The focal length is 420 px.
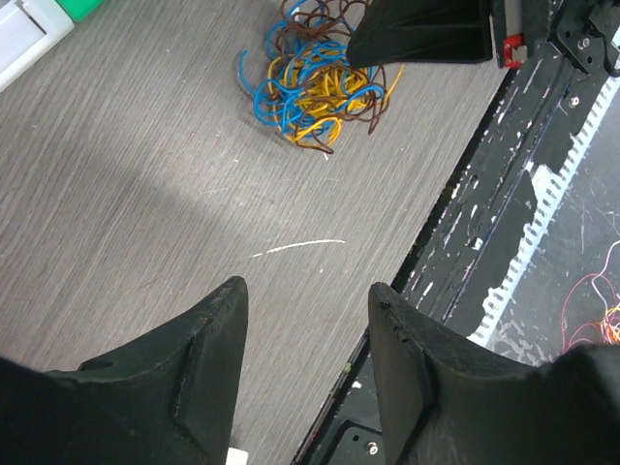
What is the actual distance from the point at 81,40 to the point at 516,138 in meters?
0.375

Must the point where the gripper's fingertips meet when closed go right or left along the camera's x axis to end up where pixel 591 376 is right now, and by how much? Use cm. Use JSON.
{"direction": "right", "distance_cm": 2.5}

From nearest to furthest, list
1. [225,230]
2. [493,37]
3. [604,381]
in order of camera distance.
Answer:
[604,381] → [493,37] → [225,230]

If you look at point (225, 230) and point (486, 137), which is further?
point (486, 137)

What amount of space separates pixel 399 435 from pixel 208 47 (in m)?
0.279

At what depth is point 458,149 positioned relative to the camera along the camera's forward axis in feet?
1.256

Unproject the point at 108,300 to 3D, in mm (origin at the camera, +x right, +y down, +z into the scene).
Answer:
(-141, 48, 292)

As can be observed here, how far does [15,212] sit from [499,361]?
293 mm

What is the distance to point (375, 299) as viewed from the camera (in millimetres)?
126

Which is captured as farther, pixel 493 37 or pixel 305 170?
pixel 305 170

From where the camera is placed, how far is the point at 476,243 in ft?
1.333

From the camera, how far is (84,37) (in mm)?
262

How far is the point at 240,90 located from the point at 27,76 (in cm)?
13.2

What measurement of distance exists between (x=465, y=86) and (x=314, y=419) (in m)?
0.328

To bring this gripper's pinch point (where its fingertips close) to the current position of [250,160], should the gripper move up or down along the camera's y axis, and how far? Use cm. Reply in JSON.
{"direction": "up", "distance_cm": 7.3}

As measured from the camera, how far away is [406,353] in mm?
84

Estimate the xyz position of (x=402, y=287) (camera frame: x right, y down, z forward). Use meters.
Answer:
(0.086, 0.050, 0.386)

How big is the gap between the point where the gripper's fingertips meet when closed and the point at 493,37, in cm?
15.6

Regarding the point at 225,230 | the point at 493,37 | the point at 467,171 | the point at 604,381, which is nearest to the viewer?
the point at 604,381

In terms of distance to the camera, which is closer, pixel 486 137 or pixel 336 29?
pixel 336 29

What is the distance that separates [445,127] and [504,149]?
7.4 cm

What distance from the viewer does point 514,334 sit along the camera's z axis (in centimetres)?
44.4

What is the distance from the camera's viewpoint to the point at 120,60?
0.272 metres

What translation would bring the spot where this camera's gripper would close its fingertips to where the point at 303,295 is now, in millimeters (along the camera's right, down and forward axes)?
(-4, 34, 199)

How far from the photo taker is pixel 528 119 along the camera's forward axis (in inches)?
16.03

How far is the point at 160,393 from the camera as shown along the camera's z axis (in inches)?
2.49

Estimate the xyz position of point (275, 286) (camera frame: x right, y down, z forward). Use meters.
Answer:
(-0.027, 0.043, 0.338)
